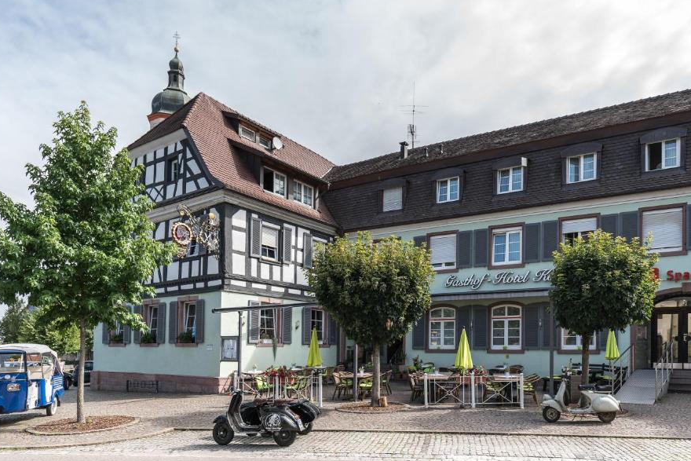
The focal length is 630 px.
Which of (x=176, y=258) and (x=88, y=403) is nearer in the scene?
(x=88, y=403)

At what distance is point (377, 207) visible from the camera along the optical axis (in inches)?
1019

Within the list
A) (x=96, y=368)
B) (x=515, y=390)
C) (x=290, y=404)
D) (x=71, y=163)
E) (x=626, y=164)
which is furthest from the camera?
(x=96, y=368)

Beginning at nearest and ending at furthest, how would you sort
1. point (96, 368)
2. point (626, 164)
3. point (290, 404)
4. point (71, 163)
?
point (290, 404) < point (71, 163) < point (626, 164) < point (96, 368)

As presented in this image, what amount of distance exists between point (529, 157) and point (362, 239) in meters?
9.21

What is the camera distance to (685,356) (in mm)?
19793

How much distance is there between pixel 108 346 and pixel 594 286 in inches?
699

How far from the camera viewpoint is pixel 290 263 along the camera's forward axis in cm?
2350

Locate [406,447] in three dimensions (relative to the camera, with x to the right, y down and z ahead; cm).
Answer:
(103, 367, 1072)

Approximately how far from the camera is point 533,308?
2143 centimetres

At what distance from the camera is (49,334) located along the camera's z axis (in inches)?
1511

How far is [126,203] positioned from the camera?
566 inches

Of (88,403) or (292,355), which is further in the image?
(292,355)

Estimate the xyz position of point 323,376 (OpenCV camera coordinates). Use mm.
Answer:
(-742, 4856, 21073)

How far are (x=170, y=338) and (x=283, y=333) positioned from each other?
3.88 m

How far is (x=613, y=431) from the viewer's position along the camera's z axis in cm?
1192

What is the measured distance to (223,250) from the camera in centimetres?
2045

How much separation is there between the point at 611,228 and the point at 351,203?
1055cm

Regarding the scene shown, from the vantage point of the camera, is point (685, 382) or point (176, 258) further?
point (176, 258)

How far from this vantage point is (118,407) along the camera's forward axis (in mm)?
17233

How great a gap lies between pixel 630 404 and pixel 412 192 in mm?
11950

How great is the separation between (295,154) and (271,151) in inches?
107

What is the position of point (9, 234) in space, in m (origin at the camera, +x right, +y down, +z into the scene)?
(-6.99, 0.08, 13.25)
